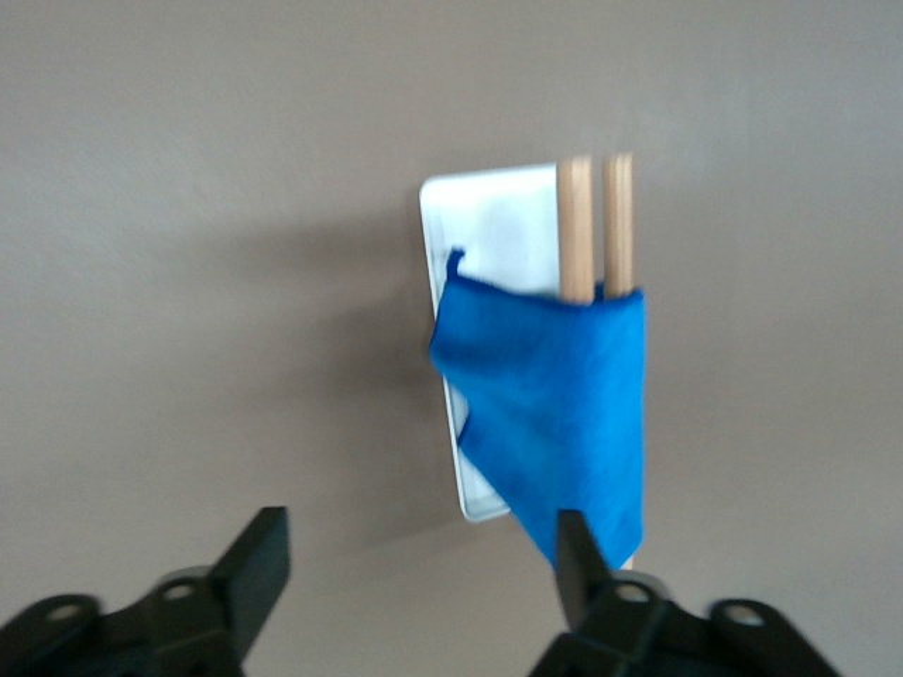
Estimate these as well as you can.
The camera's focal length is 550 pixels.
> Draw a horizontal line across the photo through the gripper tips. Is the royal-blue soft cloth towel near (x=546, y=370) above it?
yes
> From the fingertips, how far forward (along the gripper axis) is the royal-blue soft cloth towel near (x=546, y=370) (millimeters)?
approx. 108mm
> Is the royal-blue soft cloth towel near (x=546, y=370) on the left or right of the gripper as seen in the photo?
right
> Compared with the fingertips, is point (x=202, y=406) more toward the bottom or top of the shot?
top
